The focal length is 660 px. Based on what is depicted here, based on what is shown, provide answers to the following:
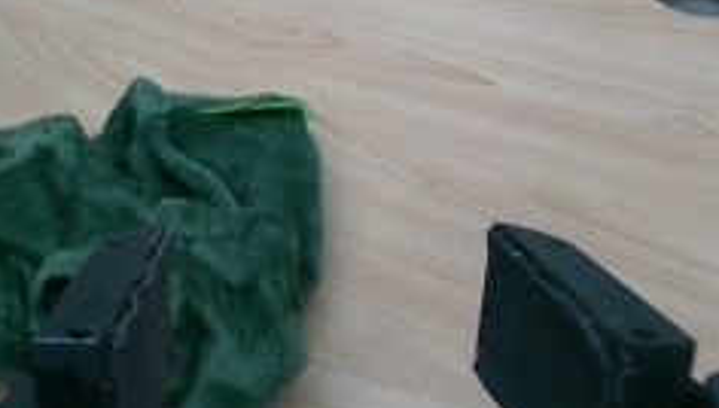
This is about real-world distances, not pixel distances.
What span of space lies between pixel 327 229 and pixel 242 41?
0.413ft

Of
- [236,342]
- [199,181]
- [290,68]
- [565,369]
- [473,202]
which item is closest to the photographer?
[565,369]

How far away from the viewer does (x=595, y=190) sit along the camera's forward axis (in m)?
0.25

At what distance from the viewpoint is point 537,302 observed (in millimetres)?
87

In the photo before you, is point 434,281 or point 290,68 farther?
point 290,68

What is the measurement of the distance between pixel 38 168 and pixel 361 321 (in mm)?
127

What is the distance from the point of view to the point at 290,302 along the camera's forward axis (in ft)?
0.57

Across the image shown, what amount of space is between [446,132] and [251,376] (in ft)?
0.46

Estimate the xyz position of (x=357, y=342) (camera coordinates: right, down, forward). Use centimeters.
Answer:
(-0.1, 4.4, 21.0)

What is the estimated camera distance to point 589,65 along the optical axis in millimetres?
294

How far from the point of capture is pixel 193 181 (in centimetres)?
21.8

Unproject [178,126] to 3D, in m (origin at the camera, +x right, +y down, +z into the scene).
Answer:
(-0.067, -0.029, 0.238)

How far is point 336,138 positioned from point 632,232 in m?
0.11

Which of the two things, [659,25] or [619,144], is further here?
[659,25]

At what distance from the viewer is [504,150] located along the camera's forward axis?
0.26 metres

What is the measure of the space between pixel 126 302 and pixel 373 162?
191mm

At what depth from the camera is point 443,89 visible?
0.29 metres

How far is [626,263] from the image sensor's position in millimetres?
227

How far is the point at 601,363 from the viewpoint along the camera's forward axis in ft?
0.24

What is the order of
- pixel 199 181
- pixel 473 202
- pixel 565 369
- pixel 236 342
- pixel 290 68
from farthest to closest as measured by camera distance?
pixel 290 68
pixel 473 202
pixel 199 181
pixel 236 342
pixel 565 369

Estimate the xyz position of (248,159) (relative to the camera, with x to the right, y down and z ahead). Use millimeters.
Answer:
(-39, -15, 227)

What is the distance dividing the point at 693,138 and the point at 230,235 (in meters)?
0.18

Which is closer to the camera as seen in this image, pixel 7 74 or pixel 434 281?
pixel 434 281
